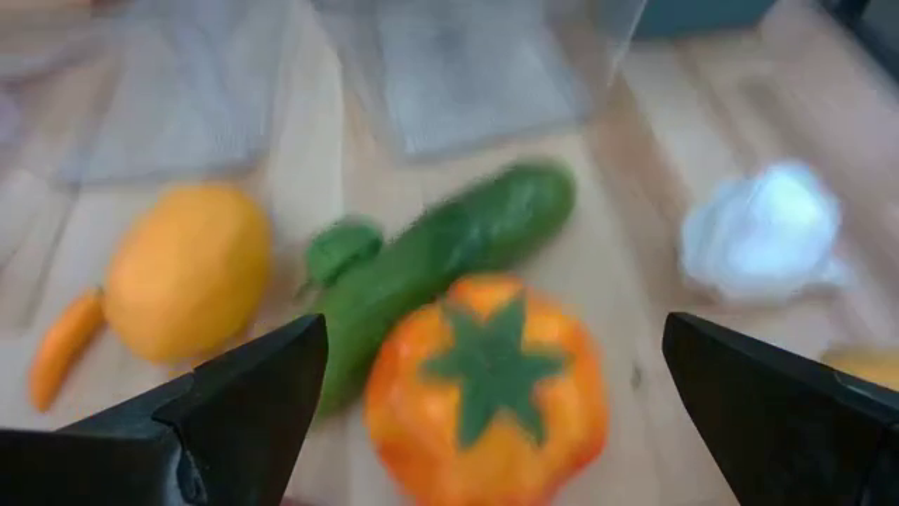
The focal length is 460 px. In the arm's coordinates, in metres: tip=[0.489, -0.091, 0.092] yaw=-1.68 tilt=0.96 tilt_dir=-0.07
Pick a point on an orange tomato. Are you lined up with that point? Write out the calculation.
Orange tomato: at (489, 394)
Where the gripper would land if it went straight down: (495, 379)
Error right in the image ≈ -0.003 m
Error up in the image ≈ -0.004 m
Image right, in the arm's axes = (cos(yaw), sin(yaw)) = (cos(-1.68), sin(-1.68)) = (-0.109, -0.994)
Image up, in the arm's axes = (-sin(yaw), cos(yaw)) = (0.994, -0.109)
Move = error right · image right + error up · image up = -0.003 · (-0.109, -0.994) + (-0.004) · (0.994, -0.109) = (-0.004, 0.003) m
New position = tip + move = (0.489, -0.091) + (-0.004, 0.003) = (0.485, -0.088) m
Distance to move = √((-0.004)² + 0.003²) = 0.005 m
Lined up (within 0.02 m)? 0.005 < 0.02, so yes
